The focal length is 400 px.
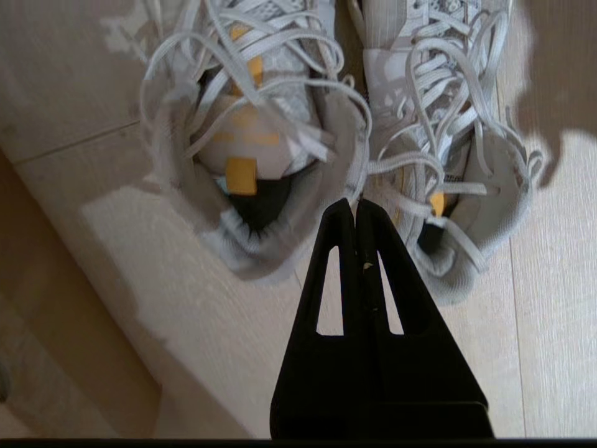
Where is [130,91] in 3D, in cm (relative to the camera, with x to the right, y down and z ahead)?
(-11.5, -9.1, 28.0)

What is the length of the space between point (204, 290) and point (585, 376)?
0.47 m

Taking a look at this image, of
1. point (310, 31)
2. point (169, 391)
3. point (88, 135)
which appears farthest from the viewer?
point (169, 391)

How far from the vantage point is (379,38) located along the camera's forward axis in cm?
22.2

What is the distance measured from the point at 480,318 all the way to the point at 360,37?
0.31 meters

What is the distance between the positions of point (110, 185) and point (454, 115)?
24.5cm

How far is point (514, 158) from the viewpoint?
225mm

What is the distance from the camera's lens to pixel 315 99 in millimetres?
218

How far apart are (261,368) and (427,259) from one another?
0.22 m

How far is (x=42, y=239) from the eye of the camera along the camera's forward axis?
297mm

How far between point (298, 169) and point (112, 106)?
150 mm

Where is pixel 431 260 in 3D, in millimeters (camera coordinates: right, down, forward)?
(86, 24, 255)

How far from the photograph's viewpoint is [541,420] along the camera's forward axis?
19.66 inches

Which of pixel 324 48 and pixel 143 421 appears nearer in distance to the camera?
pixel 324 48

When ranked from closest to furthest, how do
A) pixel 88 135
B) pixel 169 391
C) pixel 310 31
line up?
pixel 310 31, pixel 88 135, pixel 169 391

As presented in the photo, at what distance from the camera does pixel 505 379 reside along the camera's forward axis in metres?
0.45

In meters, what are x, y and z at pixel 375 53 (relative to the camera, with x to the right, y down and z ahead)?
(0.044, -0.096, 0.223)

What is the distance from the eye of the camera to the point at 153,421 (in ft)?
1.18

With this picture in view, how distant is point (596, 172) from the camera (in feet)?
1.15

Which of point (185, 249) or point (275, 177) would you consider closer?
point (275, 177)

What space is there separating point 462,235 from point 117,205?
0.823 ft

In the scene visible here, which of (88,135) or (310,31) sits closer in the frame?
(310,31)

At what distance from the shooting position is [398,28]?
0.22 m
